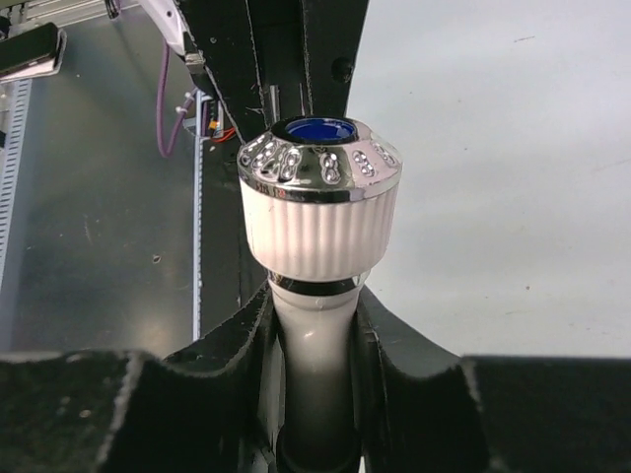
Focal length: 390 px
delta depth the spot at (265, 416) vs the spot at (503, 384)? 5.3 cm
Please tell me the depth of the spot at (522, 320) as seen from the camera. 43.3 cm
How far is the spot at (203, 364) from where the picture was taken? 6.9 cm
